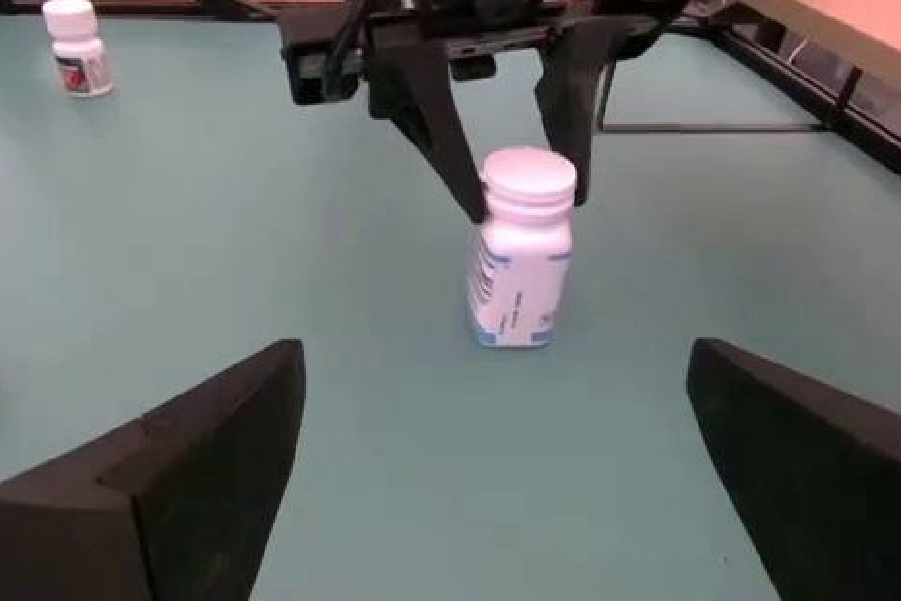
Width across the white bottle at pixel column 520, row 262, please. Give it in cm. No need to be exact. In reality, the white bottle at pixel column 520, row 262 is 4 centimeters wide.
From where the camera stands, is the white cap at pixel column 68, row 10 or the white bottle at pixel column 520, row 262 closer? Weighing the white cap at pixel column 68, row 10 against the white bottle at pixel column 520, row 262 for camera distance, the nearer is the white bottle.
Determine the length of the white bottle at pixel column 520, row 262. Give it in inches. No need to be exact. The maximum extent of the white bottle at pixel column 520, row 262 is roughly 4 inches.
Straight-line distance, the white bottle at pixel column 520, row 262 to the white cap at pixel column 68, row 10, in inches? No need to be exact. The white bottle at pixel column 520, row 262 and the white cap at pixel column 68, row 10 sit about 16 inches from each other.
